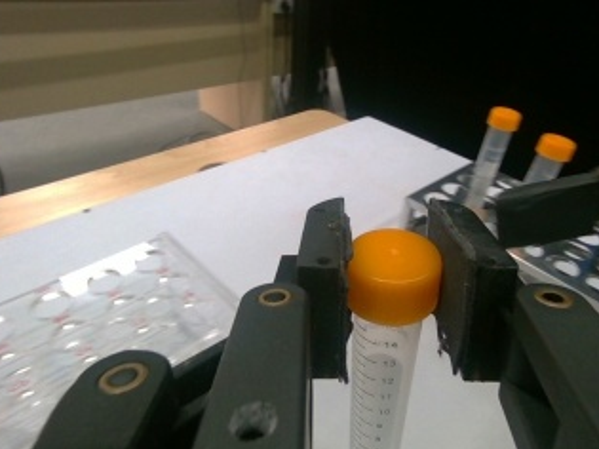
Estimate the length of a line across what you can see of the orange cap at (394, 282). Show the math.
True span: about 2.3 cm
Edges: (394, 229), (394, 324)
Apparent span = 324 - 229 = 95 px
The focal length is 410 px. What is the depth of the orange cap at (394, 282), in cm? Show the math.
Depth = focal length * true span / apparent span = 410 * 2.3 / 95 = 9.9 cm
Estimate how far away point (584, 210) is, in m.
0.151
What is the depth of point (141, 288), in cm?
20.6
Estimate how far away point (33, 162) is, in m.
1.693
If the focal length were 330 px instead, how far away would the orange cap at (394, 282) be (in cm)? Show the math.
Depth = focal length * true span / apparent span = 330 * 2.3 / 95 = 8.0 cm
